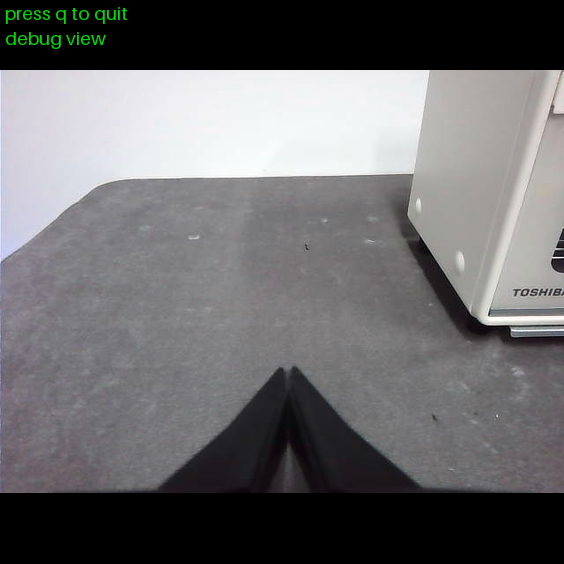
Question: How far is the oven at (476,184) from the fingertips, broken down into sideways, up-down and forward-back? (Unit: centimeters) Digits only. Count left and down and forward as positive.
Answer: [-13.8, -3.5, +20.1]

